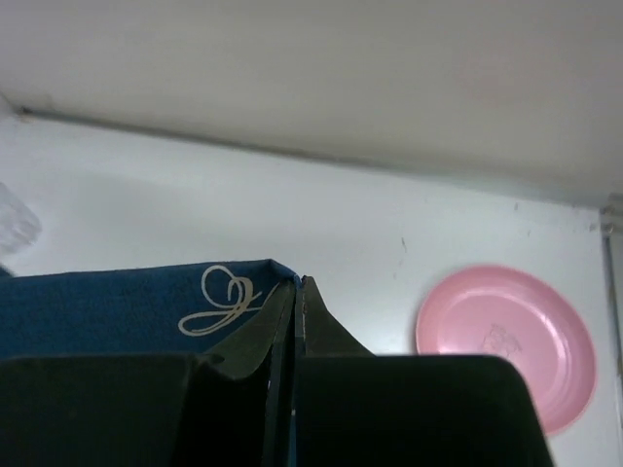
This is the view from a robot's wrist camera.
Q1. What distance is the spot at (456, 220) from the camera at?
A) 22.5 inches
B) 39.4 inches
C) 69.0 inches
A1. A

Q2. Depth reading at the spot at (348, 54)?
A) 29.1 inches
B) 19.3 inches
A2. B

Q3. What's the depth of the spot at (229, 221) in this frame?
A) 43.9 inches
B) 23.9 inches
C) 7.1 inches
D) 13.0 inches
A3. B

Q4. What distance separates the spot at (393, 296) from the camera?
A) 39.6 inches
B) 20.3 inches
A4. B

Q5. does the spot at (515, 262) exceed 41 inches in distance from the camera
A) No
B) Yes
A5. A

